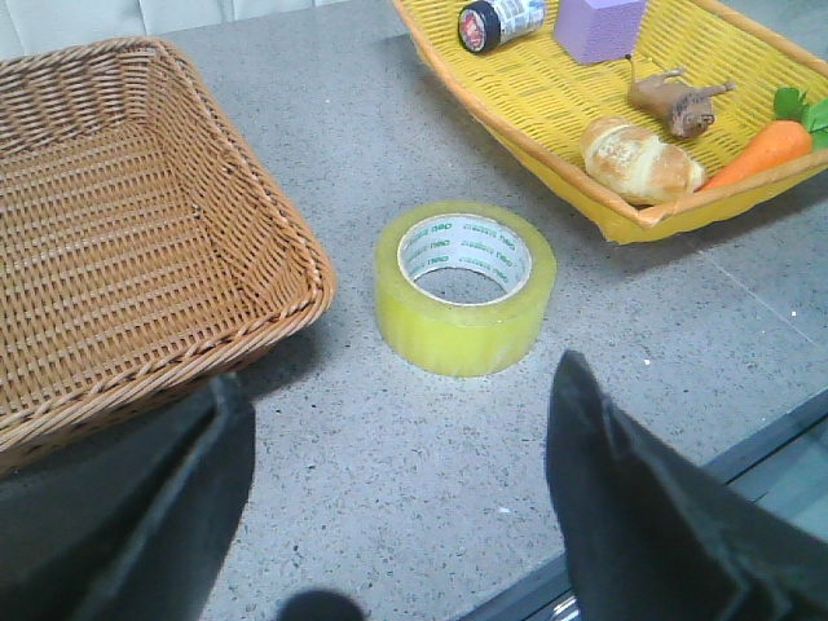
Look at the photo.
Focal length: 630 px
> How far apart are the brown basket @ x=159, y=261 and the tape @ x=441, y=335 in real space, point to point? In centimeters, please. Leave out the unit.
19.6
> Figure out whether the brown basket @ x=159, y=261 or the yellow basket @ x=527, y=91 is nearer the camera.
brown basket
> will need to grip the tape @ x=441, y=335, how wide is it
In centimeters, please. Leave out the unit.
10.2
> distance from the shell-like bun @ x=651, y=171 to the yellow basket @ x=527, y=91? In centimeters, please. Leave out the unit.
19.5
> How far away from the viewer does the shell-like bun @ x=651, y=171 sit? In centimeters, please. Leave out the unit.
44.9
